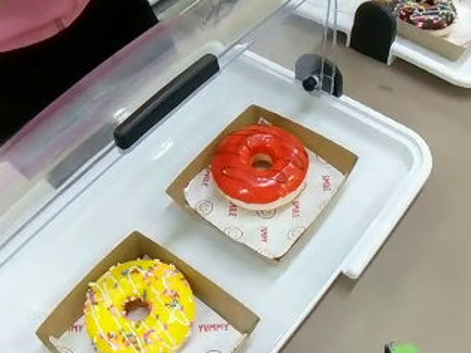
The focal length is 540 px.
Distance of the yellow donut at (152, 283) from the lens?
44.3 cm
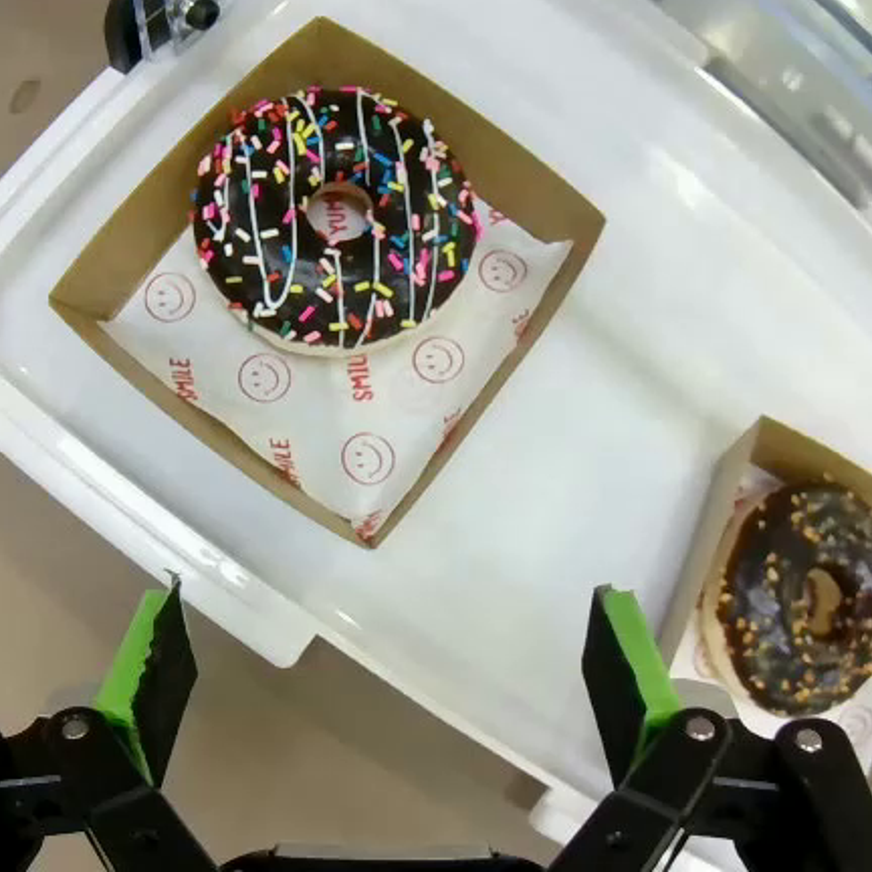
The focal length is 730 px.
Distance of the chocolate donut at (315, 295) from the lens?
21.6 cm
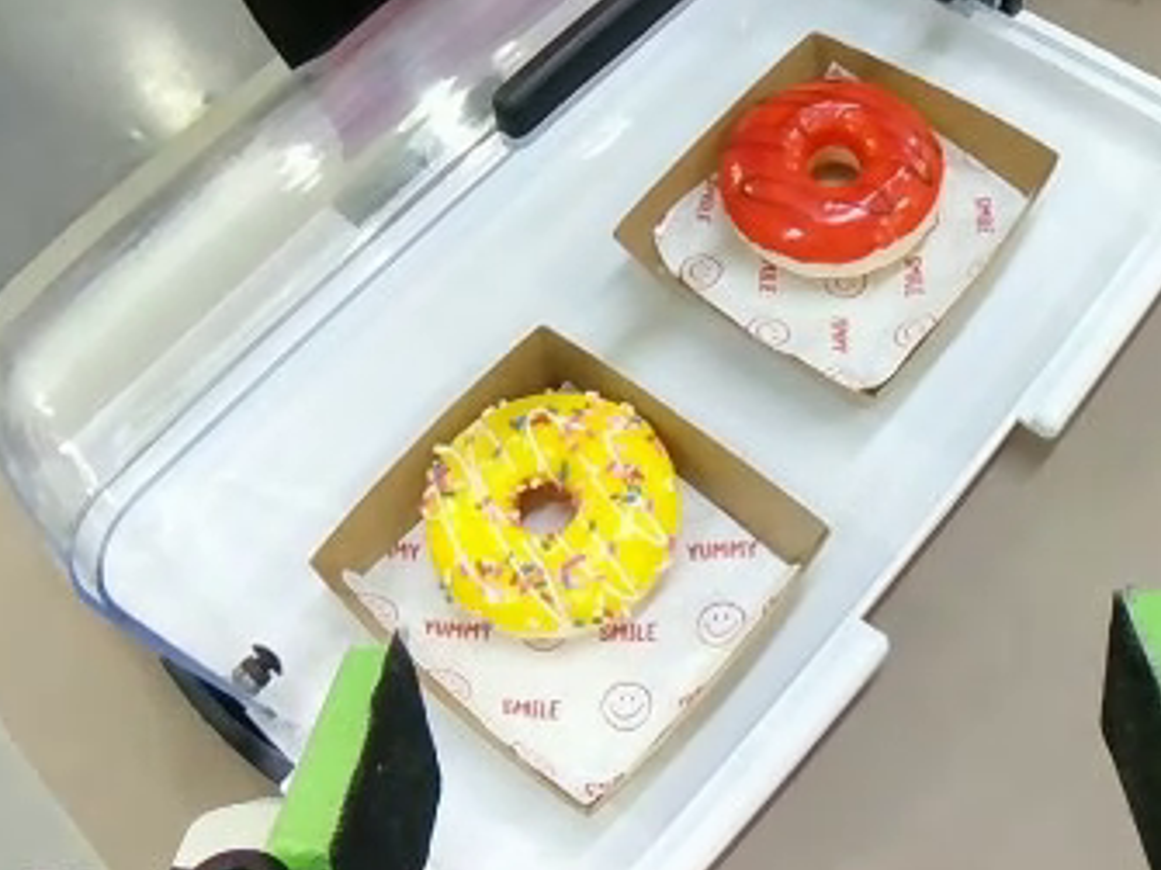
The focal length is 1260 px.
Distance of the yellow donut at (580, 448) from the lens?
44.5 cm
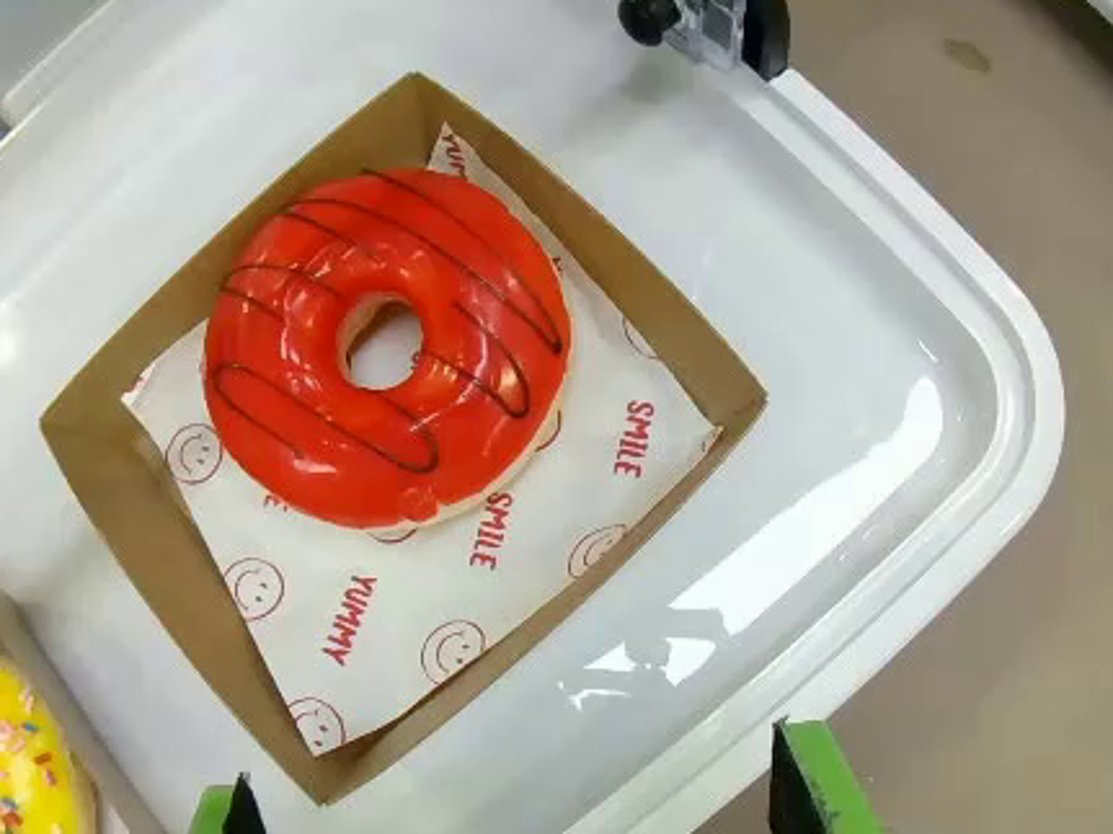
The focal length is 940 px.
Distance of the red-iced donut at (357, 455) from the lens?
21.8 cm
